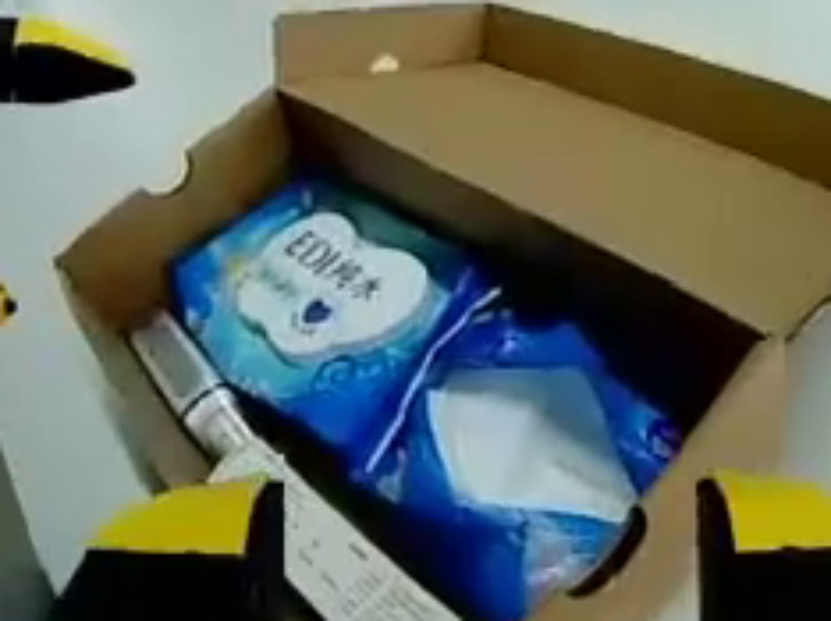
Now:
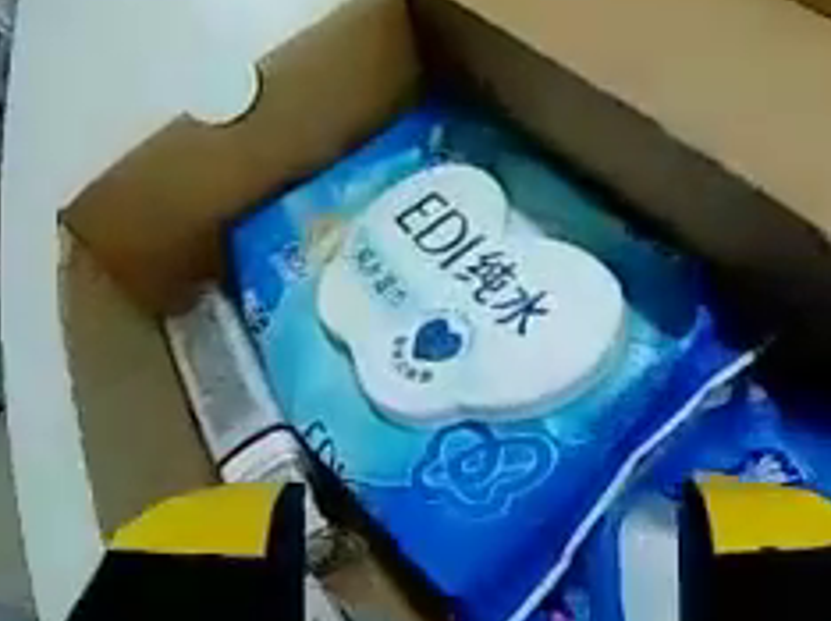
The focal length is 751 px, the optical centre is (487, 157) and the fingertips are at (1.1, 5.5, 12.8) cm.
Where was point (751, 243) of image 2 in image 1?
[504, 232]
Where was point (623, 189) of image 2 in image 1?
[424, 213]
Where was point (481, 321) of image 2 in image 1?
[342, 298]
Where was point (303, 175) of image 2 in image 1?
[220, 228]
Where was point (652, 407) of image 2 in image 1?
[445, 327]
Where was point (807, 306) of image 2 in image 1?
[536, 262]
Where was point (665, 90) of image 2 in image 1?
[457, 153]
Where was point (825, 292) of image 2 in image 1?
[548, 253]
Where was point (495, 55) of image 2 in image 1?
[344, 139]
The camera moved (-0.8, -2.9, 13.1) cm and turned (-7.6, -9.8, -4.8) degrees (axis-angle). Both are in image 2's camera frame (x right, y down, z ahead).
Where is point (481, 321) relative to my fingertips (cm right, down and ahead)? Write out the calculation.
Match in image 1: (342, 298)
Lens distortion: small
Corrected for the turn = (342, 298) rotated by (7.6, 9.8, 4.8) degrees = (467, 188)
Shift in y = 188 − 321 = -133 px
Pixels from centre = 188 − 157 = 31 px
Depth = (focal length × move down − pixels from centre × move ahead) ÷ shift = (751 × (-2.9) − 31 × 13.1) ÷ (-133) = (-2177.9 − 406.1) ÷ (-133) = -2584 ÷ (-133) = 19.4 cm
Right of the camera = (x − centre x) × depth ÷ focal length = (481 − 487) × 19.4 ÷ 751 = -0.2 cm
Down from the camera = (y − centre y) × depth ÷ focal length = (321 − 157) × 19.4 ÷ 751 = 4.2 cm
From the fingertips = (right, down, depth) − fingertips = (-0.2, 4.2, 19.4) − (1.1, 5.5, 12.8) = (-1.3, -1.3, 6.6) cm
Would the fingertips close on that exact spot? no
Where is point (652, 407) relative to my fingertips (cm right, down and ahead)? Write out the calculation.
Match in image 1: (445, 327)
Lens distortion: large, but it has little effect on this depth
Corrected for the turn = (445, 327) rotated by (7.6, 9.8, 4.8) degrees = (564, 226)
Shift in y = 226 − 407 = -181 px
Pixels from centre = 226 − 157 = 69 px
Depth = (focal length × move down − pixels from centre × move ahead) ÷ shift = (751 × (-2.9) − 69 × 13.1) ÷ (-181) = (-2177.9 − 903.9) ÷ (-181) = -3081.8 ÷ (-181) = 17.0 cm
Right of the camera ≈ 4.0 cm
Down from the camera ≈ 6.0 cm
From the fingertips = (right, down, depth) − fingertips = (4.0, 6.0, 17.0) − (1.1, 5.5, 12.8) = (2.9, 0.5, 4.2) cm
Would the fingertips close on that exact spot? no
